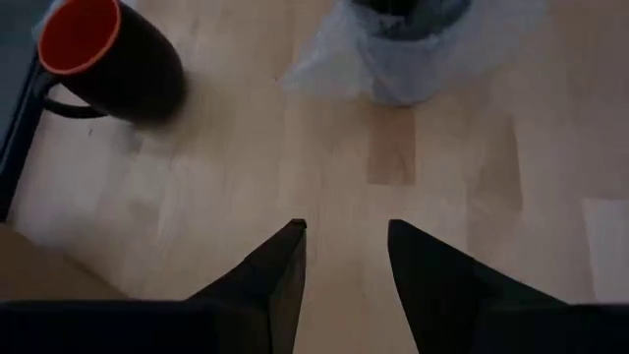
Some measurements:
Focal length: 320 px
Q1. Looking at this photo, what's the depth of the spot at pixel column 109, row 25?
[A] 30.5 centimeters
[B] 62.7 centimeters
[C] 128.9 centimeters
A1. [A] 30.5 centimeters

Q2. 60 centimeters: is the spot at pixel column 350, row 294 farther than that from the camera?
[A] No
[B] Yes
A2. [A] No

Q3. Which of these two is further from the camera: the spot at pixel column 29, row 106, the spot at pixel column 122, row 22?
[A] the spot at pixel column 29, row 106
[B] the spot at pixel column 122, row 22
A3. [A] the spot at pixel column 29, row 106

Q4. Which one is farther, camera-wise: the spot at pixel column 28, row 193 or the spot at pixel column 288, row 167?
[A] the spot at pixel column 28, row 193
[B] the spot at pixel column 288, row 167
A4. [A] the spot at pixel column 28, row 193

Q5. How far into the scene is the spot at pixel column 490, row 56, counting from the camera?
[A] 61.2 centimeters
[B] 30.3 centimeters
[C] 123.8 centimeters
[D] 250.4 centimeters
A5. [B] 30.3 centimeters

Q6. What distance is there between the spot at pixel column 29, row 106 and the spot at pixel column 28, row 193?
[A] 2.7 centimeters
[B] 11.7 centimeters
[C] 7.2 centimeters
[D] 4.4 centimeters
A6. [B] 11.7 centimeters

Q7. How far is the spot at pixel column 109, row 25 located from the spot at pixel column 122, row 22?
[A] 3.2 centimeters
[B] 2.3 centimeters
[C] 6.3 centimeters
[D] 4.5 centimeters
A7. [D] 4.5 centimeters

